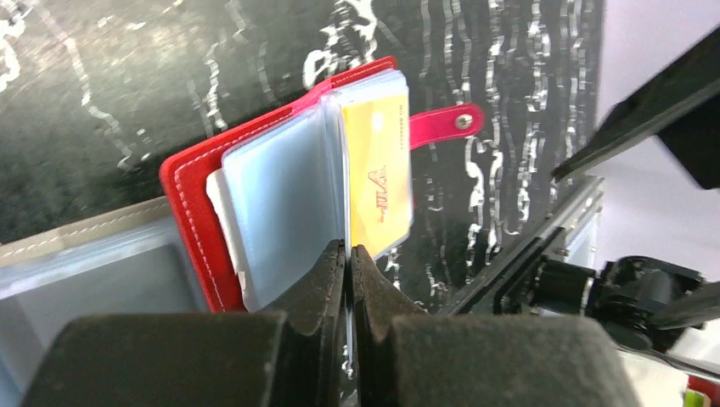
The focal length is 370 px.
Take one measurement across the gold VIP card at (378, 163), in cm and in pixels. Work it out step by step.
Physical size ≈ 8.4 cm
Endpoints: (375, 100), (384, 251)
Size in the image = √((384 - 375)² + (251 - 100)²) = 151 px
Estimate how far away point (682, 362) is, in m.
0.340
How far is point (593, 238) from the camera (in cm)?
65.3
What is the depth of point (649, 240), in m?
0.610
